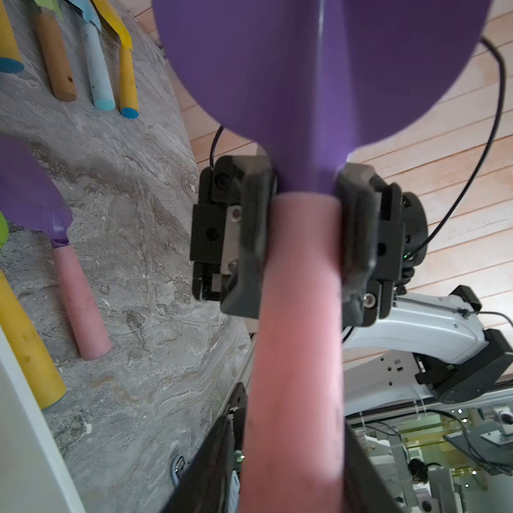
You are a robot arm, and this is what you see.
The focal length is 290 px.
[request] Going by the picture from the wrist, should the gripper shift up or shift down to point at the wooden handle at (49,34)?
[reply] up
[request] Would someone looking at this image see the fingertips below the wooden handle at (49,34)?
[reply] yep
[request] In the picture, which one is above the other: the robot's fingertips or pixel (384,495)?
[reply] the robot's fingertips
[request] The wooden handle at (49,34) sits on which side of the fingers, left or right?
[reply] left
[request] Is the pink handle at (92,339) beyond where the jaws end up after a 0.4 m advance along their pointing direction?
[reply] nope
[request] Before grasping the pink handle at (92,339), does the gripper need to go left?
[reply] yep
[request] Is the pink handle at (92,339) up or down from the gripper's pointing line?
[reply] down
